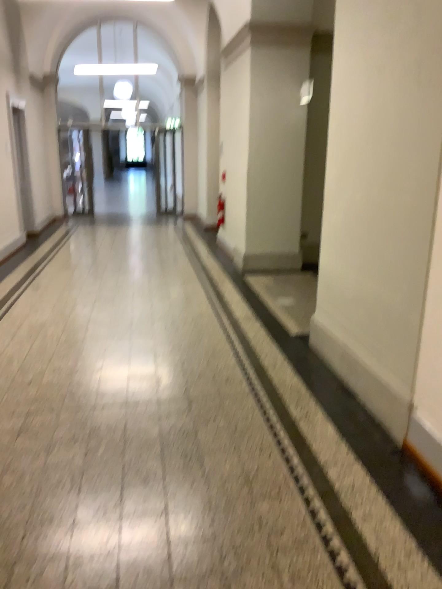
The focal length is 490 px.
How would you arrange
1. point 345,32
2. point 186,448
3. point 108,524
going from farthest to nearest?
point 345,32, point 186,448, point 108,524

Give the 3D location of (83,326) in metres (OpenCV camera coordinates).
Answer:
(-1.26, 0.36, 4.53)

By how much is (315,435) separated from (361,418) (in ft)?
1.21

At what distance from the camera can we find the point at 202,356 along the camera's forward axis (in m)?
3.89

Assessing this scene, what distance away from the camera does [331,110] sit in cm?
351

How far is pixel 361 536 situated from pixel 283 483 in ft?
1.47

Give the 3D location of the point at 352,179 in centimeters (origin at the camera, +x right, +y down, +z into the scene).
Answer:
(87, -72, 325)

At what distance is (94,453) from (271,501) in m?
0.99

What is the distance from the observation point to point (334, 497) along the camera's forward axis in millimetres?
2305

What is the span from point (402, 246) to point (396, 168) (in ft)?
1.43

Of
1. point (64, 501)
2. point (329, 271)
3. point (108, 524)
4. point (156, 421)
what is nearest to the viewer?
point (108, 524)

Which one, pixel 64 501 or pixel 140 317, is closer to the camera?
pixel 64 501

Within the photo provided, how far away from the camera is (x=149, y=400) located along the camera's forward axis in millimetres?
3203

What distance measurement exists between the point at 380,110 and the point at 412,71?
1.15 feet

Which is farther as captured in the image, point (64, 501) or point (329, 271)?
point (329, 271)

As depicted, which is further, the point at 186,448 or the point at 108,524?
the point at 186,448

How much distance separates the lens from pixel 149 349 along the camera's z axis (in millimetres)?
4020

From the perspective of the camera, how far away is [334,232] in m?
3.61

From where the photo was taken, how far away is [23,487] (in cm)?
237

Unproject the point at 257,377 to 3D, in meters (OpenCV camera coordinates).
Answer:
(0.27, 0.65, 3.56)

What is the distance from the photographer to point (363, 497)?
2.30 meters

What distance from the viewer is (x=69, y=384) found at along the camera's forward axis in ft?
11.2

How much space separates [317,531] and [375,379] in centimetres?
113
